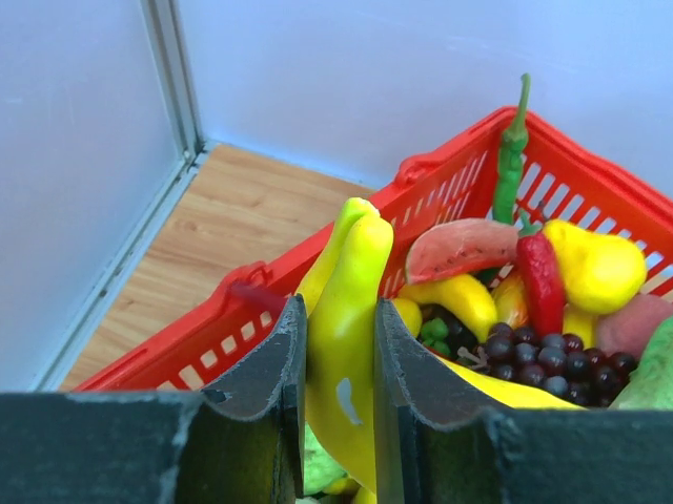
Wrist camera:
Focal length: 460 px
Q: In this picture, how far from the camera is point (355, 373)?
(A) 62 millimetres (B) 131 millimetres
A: (B)
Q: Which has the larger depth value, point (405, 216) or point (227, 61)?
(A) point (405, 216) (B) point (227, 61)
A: (B)
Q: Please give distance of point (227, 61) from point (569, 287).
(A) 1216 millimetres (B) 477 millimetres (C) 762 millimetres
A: (B)
